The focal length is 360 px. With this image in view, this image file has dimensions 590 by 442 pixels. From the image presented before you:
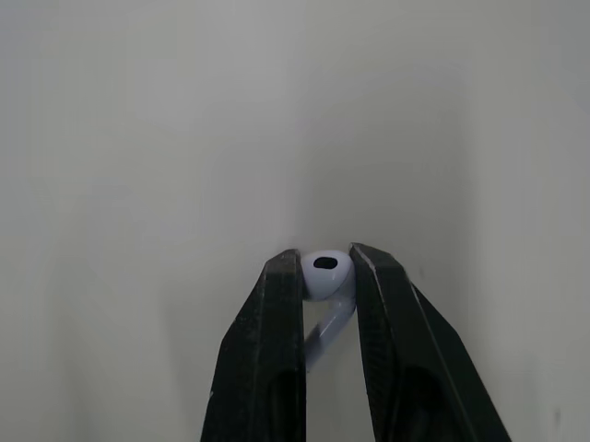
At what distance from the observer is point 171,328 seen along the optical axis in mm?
104

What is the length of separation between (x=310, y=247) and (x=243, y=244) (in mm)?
19

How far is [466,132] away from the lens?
103 mm

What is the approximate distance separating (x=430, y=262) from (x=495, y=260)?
20 mm

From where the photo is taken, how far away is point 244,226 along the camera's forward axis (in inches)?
4.04

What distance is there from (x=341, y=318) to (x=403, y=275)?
0.96 inches

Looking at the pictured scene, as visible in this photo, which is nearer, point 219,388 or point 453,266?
point 219,388

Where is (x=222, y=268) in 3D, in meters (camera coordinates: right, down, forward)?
(-0.021, 0.013, 0.103)

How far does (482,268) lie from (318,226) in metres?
0.052

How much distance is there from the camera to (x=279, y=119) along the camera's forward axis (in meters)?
0.099

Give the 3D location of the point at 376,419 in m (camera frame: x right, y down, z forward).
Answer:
(0.016, 0.039, 0.071)

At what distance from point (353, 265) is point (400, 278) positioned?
0.053 feet

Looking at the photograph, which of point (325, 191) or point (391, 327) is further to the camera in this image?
point (325, 191)

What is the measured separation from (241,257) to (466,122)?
76mm

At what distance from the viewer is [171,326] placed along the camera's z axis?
104mm

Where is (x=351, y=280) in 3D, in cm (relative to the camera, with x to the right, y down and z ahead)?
(1.4, 1.4, 9.0)

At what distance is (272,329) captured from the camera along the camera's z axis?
0.220 feet

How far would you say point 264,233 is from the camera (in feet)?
0.338

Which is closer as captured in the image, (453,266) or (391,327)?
(391,327)

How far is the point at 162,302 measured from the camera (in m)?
0.103

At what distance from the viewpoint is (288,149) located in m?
0.100
